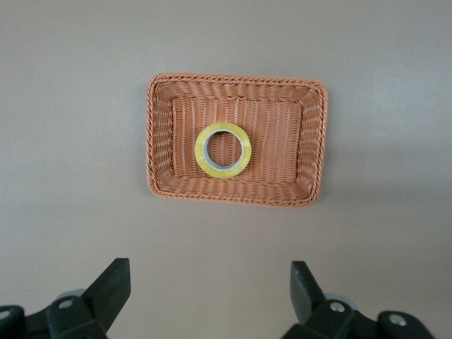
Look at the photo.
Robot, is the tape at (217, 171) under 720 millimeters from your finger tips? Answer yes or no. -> yes
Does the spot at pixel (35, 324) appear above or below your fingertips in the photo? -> below
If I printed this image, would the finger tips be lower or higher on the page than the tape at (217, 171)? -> lower
